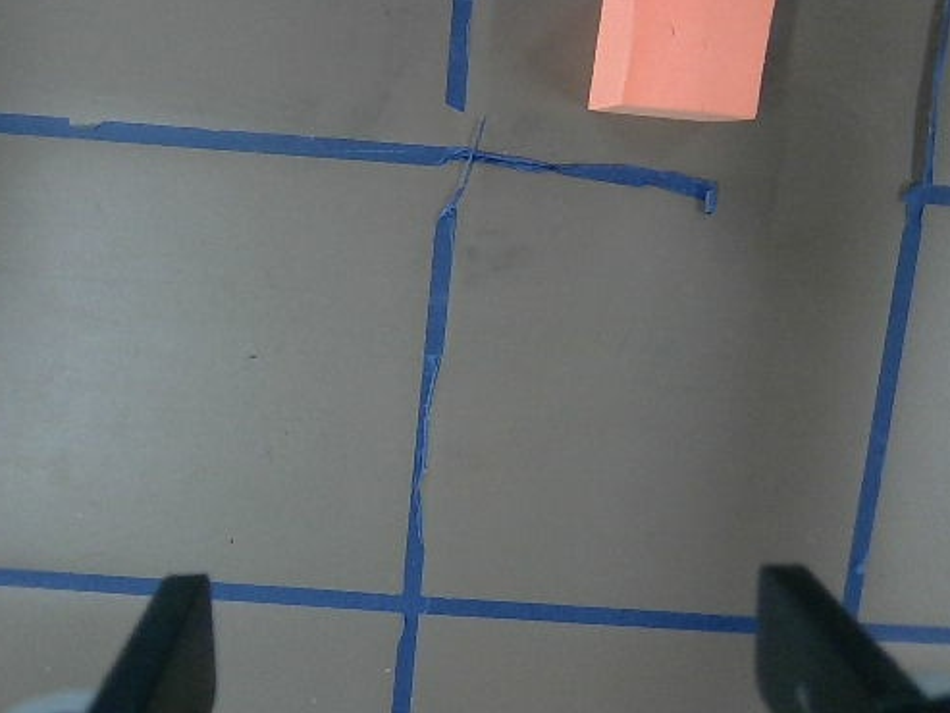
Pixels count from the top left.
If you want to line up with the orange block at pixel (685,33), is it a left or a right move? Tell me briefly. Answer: Going by the photo, right.
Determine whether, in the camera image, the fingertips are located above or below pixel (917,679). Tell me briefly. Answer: In the camera image, the fingertips are above pixel (917,679).
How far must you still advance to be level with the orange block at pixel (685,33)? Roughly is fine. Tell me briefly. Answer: 24 cm from the fingertips.
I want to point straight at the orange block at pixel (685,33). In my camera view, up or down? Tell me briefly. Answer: It has to go up to point at the orange block at pixel (685,33).
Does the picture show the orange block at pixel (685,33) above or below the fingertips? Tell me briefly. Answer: The orange block at pixel (685,33) appears above the fingertips in the picture.
